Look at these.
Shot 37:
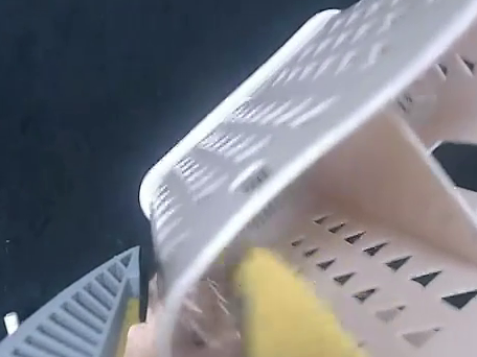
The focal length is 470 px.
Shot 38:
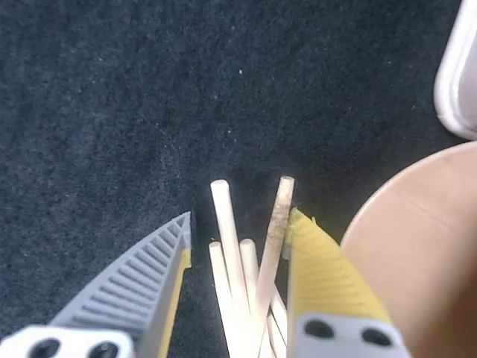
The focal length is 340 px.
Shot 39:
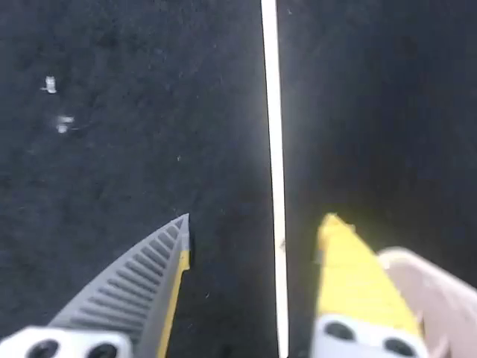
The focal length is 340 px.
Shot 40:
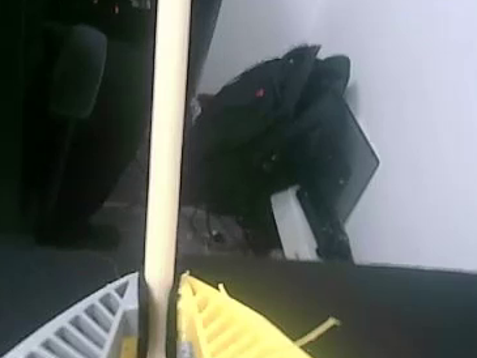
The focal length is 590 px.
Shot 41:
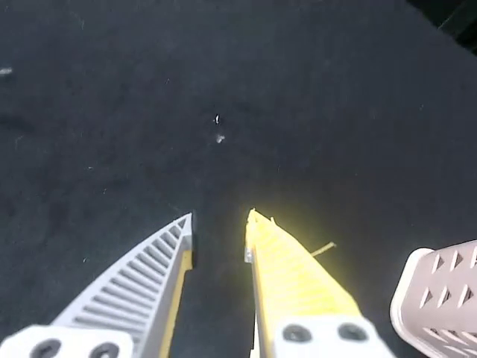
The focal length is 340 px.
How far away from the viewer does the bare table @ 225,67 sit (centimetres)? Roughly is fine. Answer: 30 centimetres
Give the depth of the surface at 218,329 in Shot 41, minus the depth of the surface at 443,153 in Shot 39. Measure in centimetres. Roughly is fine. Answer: 5 centimetres
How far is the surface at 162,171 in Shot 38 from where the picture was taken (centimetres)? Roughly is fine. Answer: 12 centimetres
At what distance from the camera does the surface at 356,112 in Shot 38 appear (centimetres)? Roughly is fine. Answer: 12 centimetres
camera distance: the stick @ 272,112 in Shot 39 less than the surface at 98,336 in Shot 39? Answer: No
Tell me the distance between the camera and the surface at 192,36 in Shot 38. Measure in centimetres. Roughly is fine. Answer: 11 centimetres
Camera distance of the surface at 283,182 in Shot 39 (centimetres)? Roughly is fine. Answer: 17 centimetres
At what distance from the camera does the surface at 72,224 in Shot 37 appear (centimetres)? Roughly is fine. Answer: 23 centimetres
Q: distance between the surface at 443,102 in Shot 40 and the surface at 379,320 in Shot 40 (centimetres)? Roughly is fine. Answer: 56 centimetres
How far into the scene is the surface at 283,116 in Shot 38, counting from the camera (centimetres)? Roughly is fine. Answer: 12 centimetres
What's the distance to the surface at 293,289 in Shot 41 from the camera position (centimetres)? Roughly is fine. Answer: 9 centimetres
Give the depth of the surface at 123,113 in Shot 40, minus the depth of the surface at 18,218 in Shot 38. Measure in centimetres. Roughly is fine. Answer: 75 centimetres
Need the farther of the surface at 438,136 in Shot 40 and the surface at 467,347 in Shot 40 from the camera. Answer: The surface at 438,136 in Shot 40
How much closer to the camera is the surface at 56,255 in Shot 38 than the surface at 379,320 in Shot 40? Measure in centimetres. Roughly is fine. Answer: 40 centimetres
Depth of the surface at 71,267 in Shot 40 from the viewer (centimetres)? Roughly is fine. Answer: 47 centimetres
